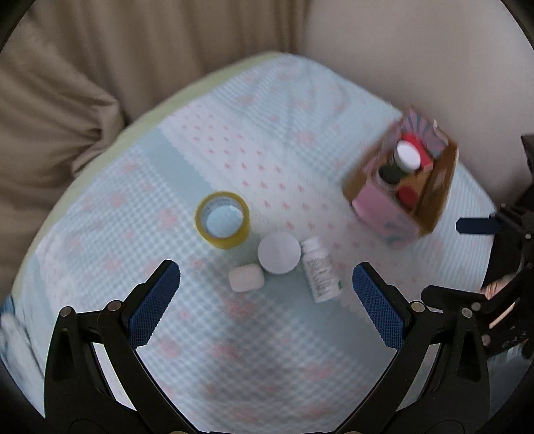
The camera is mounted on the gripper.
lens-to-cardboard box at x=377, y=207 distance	32 cm
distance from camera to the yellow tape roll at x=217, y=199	38 cm
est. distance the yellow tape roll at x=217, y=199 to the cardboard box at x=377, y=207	29 cm
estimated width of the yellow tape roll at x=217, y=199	10 cm
